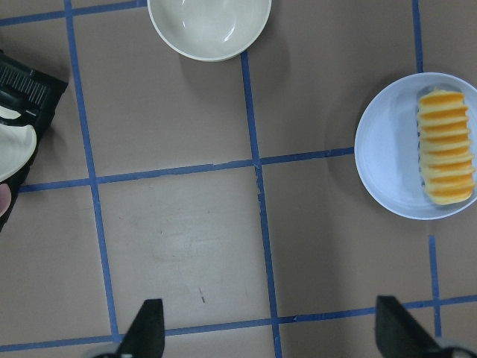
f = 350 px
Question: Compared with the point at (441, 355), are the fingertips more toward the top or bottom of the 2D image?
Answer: Top.

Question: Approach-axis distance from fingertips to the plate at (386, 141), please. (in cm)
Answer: 34.4 centimeters.

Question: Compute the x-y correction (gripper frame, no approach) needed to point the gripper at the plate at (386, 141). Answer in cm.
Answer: 19.2 centimeters right and 7.5 centimeters up.

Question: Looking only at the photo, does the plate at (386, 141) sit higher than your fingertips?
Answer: Yes.

